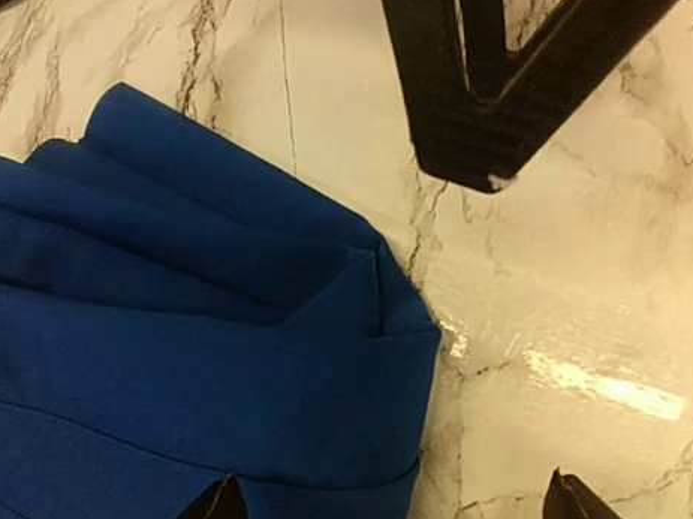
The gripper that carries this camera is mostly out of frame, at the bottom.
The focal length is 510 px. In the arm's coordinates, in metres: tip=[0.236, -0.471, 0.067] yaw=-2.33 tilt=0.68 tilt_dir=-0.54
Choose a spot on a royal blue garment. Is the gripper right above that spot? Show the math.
Royal blue garment: pixel (159, 320)
Spot straight below the gripper: (421, 467)
Gap right in the image: about -0.068 m
Gap up in the image: about 0.041 m
Image right, in the arm's axes = (cos(yaw), sin(yaw)) = (cos(-2.33), sin(-2.33)) = (-0.688, -0.725)
Image up, in the arm's axes = (-sin(yaw), cos(yaw)) = (0.725, -0.688)
Move = gap right * image right + gap up * image up = -0.068 * (-0.688, -0.725) + 0.041 * (0.725, -0.688) = (0.077, 0.021) m
Target = tip + move = (0.236, -0.471) + (0.077, 0.021) = (0.313, -0.450) m
Distance to move = sqrt(0.077^2 + 0.021^2) = 0.080 m
Lined up (within 0.02 m)? 0.080 >= 0.02, so no
